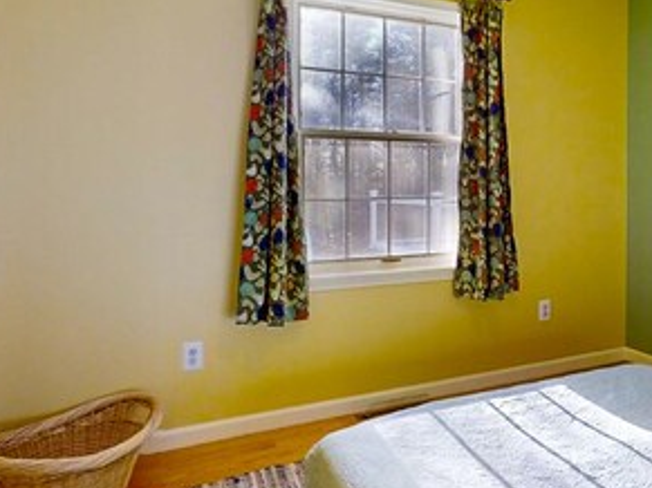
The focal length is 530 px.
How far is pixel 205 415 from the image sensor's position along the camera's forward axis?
2525 mm

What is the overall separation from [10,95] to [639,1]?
3362mm

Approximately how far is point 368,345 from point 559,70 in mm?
1920

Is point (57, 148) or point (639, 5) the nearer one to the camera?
point (57, 148)

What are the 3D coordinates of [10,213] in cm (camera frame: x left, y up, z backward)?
(117, 13, -222)

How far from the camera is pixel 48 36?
7.12 feet

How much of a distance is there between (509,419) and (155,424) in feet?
4.20

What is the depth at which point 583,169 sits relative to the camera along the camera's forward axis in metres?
3.04

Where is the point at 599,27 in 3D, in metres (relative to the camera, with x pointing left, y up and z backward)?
(-1.71, 1.35, -2.98)

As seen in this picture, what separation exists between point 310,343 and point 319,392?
0.82 feet

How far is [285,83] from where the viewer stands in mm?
2335

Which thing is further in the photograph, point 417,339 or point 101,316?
point 417,339

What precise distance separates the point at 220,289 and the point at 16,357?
76cm

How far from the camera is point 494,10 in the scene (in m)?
2.62

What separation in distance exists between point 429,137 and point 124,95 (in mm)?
1443

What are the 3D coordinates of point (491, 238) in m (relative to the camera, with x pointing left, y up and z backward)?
(-0.90, 0.04, -2.73)

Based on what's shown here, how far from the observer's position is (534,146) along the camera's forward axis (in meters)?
2.90

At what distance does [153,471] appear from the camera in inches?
91.4

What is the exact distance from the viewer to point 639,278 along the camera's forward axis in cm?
314

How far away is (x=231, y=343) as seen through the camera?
2.53m

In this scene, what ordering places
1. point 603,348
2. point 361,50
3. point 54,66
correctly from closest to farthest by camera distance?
point 54,66 → point 361,50 → point 603,348

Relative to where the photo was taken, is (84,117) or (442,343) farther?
(442,343)

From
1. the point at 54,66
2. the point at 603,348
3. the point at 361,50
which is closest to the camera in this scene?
the point at 54,66
